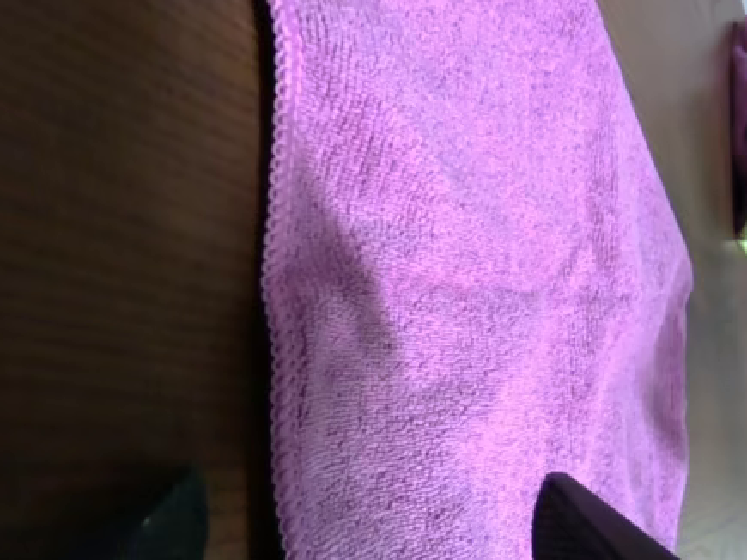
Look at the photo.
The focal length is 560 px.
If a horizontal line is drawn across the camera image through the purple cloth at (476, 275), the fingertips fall below it.
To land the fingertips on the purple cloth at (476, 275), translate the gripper 3.3 cm to the right, 0.6 cm up and 8.0 cm forward.
